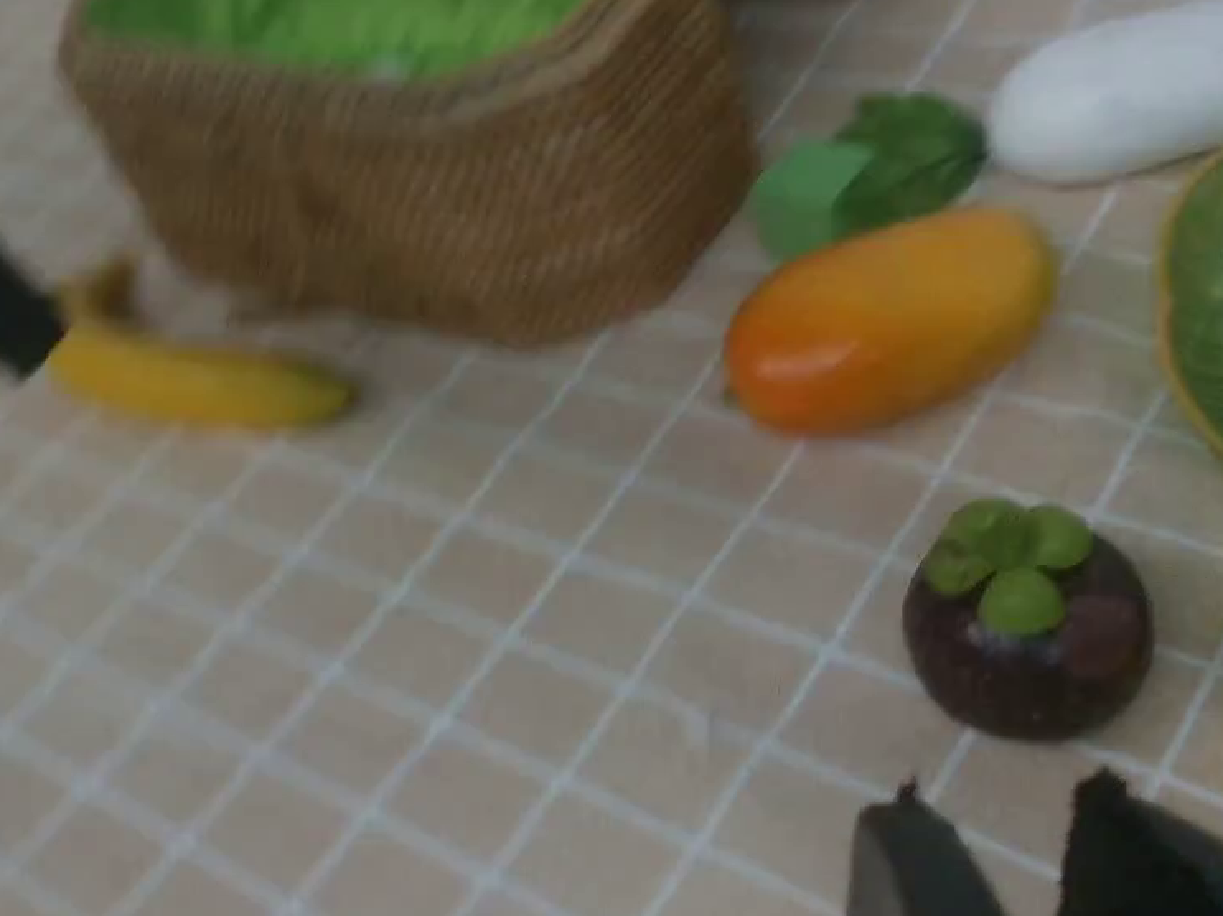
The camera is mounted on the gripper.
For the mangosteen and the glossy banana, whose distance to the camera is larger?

The glossy banana

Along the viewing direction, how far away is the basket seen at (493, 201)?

Around 20.9 in

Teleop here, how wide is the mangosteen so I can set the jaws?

Around 2.5 in

